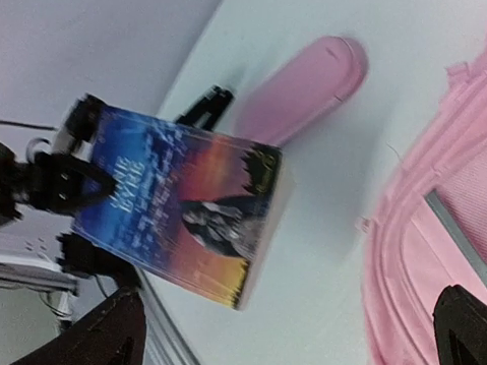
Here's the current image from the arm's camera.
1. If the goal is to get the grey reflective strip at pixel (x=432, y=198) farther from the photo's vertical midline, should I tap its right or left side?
left
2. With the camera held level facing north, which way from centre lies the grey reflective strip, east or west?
east
